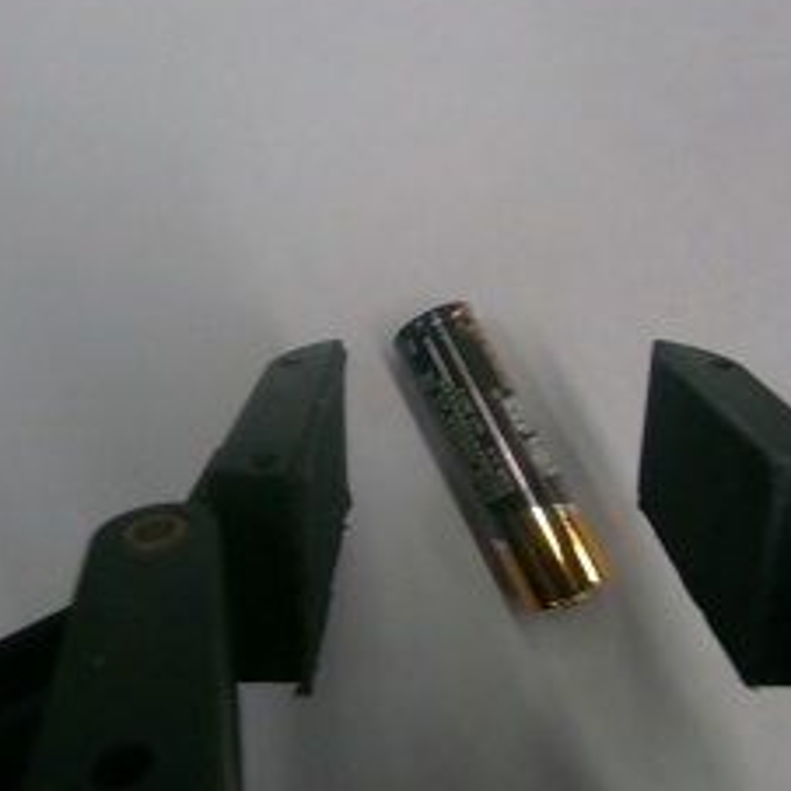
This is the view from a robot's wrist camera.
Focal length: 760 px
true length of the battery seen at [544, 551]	52 mm.
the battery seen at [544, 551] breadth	14 mm.
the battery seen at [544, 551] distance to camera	117 mm.
